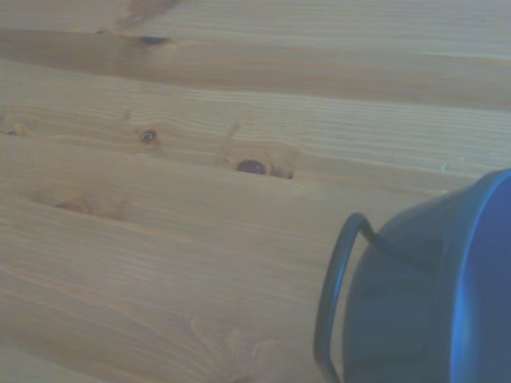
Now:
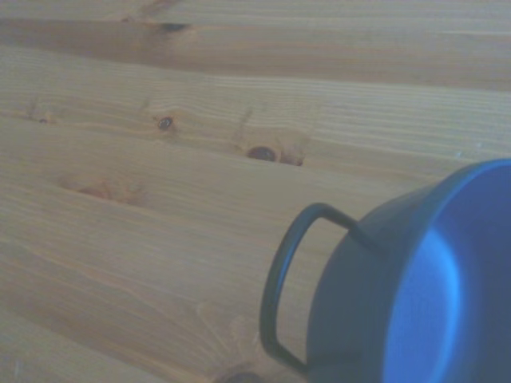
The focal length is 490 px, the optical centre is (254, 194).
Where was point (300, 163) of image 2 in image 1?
[291, 176]
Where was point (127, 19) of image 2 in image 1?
[102, 31]
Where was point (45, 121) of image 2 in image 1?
[14, 134]
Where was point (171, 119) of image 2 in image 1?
[154, 132]
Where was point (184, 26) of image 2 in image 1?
[164, 40]
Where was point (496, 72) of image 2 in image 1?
[473, 91]
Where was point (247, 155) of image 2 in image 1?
[236, 168]
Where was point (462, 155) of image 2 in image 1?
[447, 168]
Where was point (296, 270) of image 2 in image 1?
[292, 282]
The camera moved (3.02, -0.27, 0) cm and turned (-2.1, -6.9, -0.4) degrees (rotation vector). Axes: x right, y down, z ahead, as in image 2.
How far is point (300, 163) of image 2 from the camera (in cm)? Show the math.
In image 1: (291, 176)
Lens distortion: small
Without the rotation = (291, 176) rotated by (2.1, 6.9, 0.4) degrees = (352, 158)
Disparity in x = 352 − 300 = 52 px
Pixels from centre = 352 − 254 = 98 px
Depth = (focal length × move right − pixels from centre × move ahead) / disparity = (490 × 3.02 − 98 × 0) / 52 = (1479.8 − 0) / 52 = 1479.8 / 52 = 28.5 cm
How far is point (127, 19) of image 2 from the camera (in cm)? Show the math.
In image 1: (102, 31)
Lens distortion: small
Without the rotation = (102, 31) rotated by (2.1, 6.9, 0.4) degrees = (164, 15)
Disparity in x = 164 − 127 = 37 px
Pixels from centre = 164 − 254 = -90 px
Depth = (focal length × move right − pixels from centre × move ahead) / disparity = (490 × 3.02 − (-90) × 0) / 37 = (1479.8 − 0) / 37 = 1479.8 / 37 = 40.0 cm
